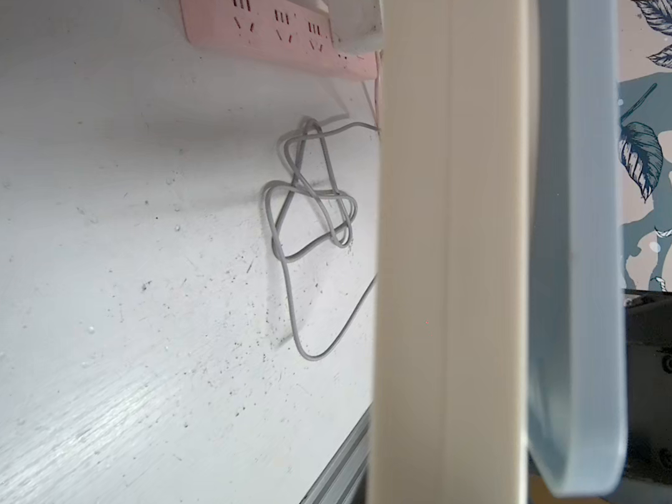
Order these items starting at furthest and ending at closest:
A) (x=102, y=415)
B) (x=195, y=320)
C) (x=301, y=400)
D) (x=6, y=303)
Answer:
(x=301, y=400) → (x=195, y=320) → (x=102, y=415) → (x=6, y=303)

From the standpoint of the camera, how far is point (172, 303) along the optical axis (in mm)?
306

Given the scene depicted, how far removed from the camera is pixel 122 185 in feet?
0.920

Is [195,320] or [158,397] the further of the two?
[195,320]

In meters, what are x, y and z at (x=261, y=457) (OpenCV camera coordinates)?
(-0.054, 0.153, 0.369)

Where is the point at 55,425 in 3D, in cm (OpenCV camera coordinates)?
(-13.6, 8.1, 25.6)

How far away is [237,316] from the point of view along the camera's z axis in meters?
0.350

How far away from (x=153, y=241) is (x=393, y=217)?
10.57 inches

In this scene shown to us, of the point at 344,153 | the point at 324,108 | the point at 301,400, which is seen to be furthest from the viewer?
the point at 344,153

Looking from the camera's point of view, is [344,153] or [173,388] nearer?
[173,388]

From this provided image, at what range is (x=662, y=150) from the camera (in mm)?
604

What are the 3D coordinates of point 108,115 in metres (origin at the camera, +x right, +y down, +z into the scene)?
(-0.126, -0.075, 0.274)

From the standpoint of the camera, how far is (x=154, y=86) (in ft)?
0.970

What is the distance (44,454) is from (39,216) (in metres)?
0.111

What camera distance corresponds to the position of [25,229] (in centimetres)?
24.4

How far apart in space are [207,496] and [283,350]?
10.8 cm

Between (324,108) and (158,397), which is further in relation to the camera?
(324,108)

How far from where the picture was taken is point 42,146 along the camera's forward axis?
249 millimetres

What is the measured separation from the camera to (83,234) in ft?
0.867

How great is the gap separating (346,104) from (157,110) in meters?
0.226

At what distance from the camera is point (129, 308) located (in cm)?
28.4

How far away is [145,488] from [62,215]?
6.20 inches

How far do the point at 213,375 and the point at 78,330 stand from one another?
0.095m
